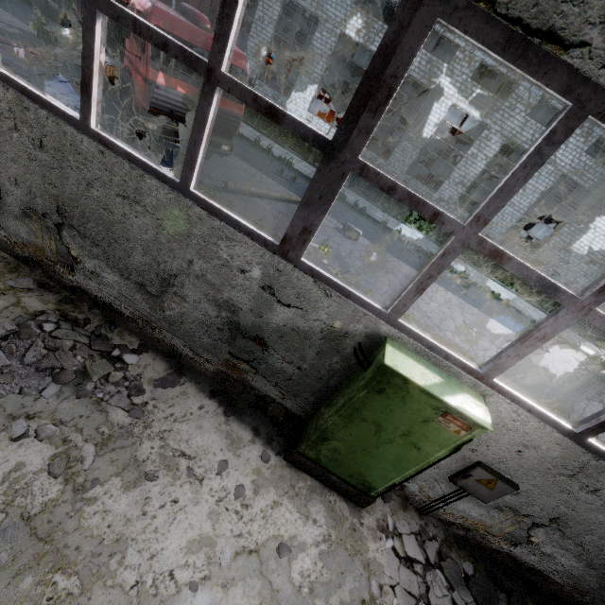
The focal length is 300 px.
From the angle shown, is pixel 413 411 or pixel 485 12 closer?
pixel 485 12

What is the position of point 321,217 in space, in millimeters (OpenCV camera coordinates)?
(201, -877, 3135)

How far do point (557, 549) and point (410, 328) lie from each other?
14.2ft

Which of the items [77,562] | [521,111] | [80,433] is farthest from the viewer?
[521,111]

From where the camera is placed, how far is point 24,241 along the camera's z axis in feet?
15.1

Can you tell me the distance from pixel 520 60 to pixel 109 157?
400 centimetres

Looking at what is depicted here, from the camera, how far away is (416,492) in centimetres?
478

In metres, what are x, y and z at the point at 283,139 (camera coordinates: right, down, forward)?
(-1.25, -10.52, 19.52)

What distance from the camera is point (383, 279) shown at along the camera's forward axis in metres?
11.3

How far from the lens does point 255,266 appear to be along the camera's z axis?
3605mm

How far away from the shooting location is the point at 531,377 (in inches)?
437

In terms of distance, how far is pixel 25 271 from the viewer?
15.7 feet

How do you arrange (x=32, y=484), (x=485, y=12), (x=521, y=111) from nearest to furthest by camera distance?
1. (x=485, y=12)
2. (x=32, y=484)
3. (x=521, y=111)

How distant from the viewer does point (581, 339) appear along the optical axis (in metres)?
18.7

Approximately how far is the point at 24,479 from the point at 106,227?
9.72 ft

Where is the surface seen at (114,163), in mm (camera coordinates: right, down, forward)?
(-2161, -1606, 3484)

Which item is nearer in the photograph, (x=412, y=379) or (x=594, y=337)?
(x=412, y=379)

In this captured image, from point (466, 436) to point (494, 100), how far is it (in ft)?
81.5

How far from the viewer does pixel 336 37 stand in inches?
819

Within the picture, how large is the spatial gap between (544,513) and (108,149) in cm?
730

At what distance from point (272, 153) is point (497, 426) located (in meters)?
16.3

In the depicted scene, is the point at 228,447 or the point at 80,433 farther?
the point at 228,447

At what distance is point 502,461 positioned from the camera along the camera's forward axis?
3.96m
